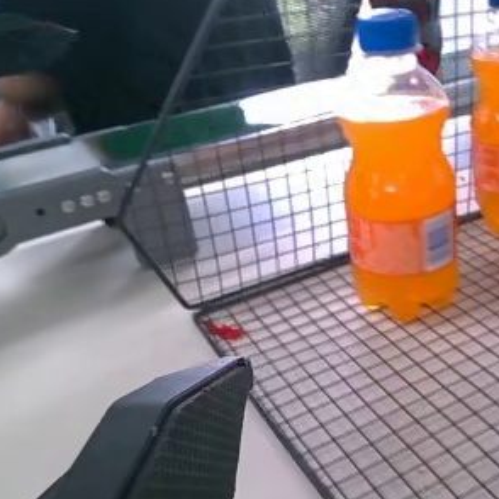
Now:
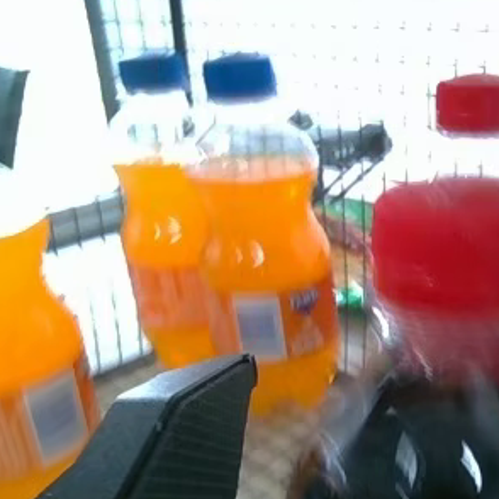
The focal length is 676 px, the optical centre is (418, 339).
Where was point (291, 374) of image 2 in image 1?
out of view
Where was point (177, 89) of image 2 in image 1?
out of view
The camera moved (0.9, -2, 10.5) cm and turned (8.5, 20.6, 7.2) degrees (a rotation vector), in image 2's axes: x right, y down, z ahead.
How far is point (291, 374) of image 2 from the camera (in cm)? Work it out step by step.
Same point in image 1: out of view, so can't triangulate
Depth: about 31.6 cm
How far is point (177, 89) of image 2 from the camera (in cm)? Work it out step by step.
Same point in image 1: out of view, so can't triangulate
Depth: about 32.0 cm
